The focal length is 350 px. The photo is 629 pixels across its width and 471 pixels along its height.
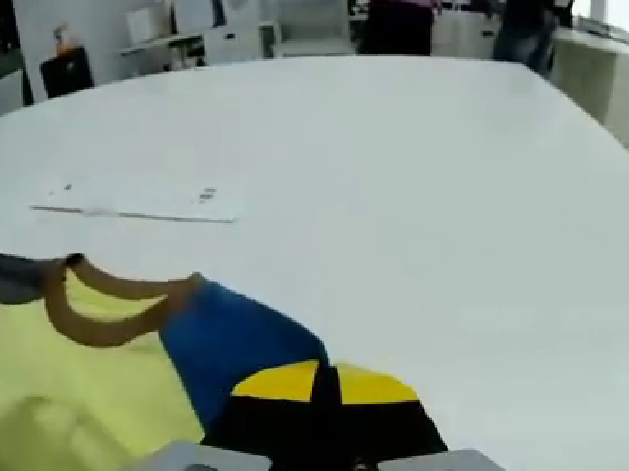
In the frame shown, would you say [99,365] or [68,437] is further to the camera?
[99,365]

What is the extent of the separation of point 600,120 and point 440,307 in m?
2.597

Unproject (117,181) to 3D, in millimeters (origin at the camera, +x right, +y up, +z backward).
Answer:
(-216, 55, -335)

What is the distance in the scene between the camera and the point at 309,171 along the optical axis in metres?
0.315

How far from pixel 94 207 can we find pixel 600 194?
1.624 ft

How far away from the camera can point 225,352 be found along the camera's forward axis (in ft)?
0.506

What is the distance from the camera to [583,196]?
250 mm

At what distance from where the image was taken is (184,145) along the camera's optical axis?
0.389 m

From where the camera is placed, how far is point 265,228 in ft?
0.837

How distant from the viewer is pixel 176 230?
0.260 metres

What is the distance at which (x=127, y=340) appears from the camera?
6.79 inches

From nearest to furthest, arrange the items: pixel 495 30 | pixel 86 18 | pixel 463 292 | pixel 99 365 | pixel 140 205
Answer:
pixel 99 365 < pixel 463 292 < pixel 140 205 < pixel 495 30 < pixel 86 18

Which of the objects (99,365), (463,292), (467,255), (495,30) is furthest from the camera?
(495,30)

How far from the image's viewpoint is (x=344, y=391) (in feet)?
0.304

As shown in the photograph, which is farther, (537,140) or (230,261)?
(537,140)

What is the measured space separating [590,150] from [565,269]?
237 millimetres

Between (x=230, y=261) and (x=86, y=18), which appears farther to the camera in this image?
(x=86, y=18)

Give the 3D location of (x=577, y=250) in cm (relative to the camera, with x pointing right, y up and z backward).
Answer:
(19.2, -1.6, -20.3)

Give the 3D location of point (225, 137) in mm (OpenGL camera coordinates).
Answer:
(-106, 115, -392)

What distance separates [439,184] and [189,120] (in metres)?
0.356

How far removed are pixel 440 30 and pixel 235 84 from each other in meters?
1.743

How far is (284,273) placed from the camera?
219mm

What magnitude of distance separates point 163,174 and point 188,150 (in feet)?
0.180
